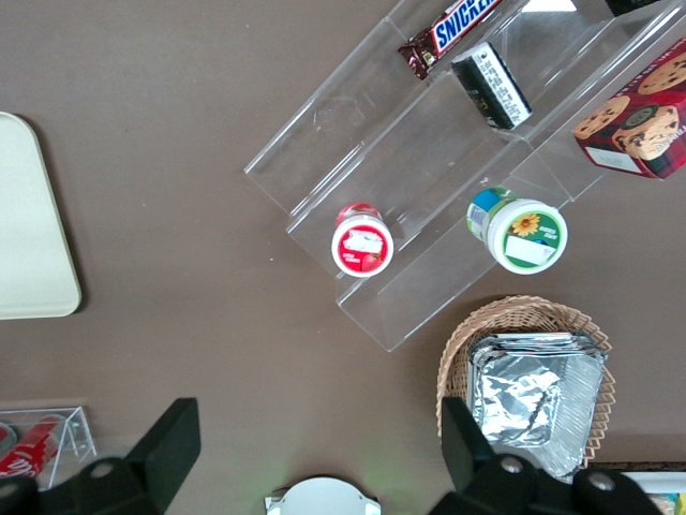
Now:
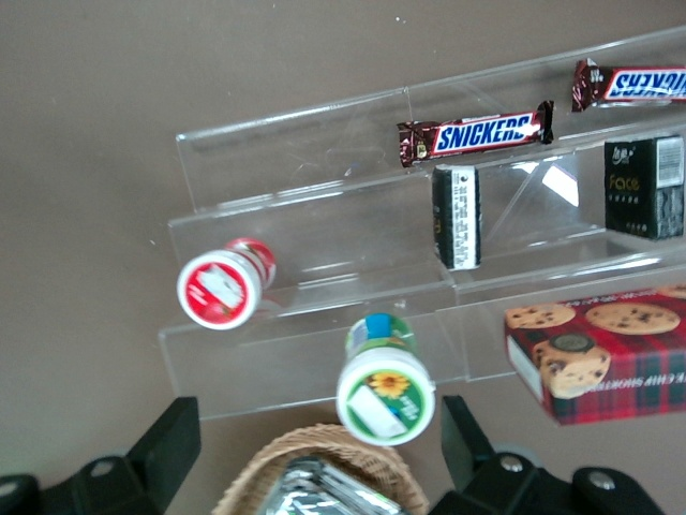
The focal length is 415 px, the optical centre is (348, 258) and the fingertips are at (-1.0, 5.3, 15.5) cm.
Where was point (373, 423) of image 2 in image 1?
[530, 257]
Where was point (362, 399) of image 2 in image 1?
[514, 245]
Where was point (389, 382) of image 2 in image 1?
[525, 223]
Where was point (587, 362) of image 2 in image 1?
[659, 121]
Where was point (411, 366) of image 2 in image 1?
[533, 204]
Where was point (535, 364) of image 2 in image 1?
[620, 149]
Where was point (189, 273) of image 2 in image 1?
[337, 246]
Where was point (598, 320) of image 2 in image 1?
[651, 88]
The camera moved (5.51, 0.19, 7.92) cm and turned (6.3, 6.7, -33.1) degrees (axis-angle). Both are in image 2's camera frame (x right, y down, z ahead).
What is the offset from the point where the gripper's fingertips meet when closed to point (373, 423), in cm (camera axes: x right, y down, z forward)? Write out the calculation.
Match in image 1: (530, 257)
Lens distortion: small
With the camera's turn undone = (530, 257) rotated by (-6.3, -6.7, 33.1) degrees = (439, 384)
Parallax in x = 439 - 373 = 66 px
Pixels from centre = 439 - 348 = 91 px
Depth = (focal length * move right - pixels from centre * move ahead) / parallax = (415 * 5.51 - 91 * 7.92) / 66 = (2286.65 - 720.72) / 66 = 1565.93 / 66 = 23.7 cm
Right of the camera = (x - centre x) * depth / focal length = (373 - 348) * 23.7 / 415 = 1.4 cm
Down from the camera = (y - centre y) * depth / focal length = (423 - 258) * 23.7 / 415 = 9.4 cm
Offset = (right, down, depth) - fingertips = (1.4, 9.4, 23.7) - (-1.0, 5.3, 15.5) = (2.4, 4.1, 8.2) cm
Between the fingers? no
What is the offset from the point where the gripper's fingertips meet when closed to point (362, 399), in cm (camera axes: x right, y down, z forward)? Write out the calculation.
Match in image 1: (514, 245)
Lens distortion: small
With the camera's turn undone = (514, 245) rotated by (-6.3, -6.7, 33.1) degrees = (433, 365)
Parallax in x = 433 - 362 = 71 px
Pixels from centre = 433 - 348 = 85 px
Depth = (focal length * move right - pixels from centre * move ahead) / parallax = (415 * 5.51 - 85 * 7.92) / 71 = (2286.65 - 673.2) / 71 = 1613.45 / 71 = 22.7 cm
Right of the camera = (x - centre x) * depth / focal length = (362 - 348) * 22.7 / 415 = 0.8 cm
Down from the camera = (y - centre y) * depth / focal length = (399 - 258) * 22.7 / 415 = 7.7 cm
Offset = (right, down, depth) - fingertips = (0.8, 7.7, 22.7) - (-1.0, 5.3, 15.5) = (1.8, 2.4, 7.2) cm
Between the fingers? no
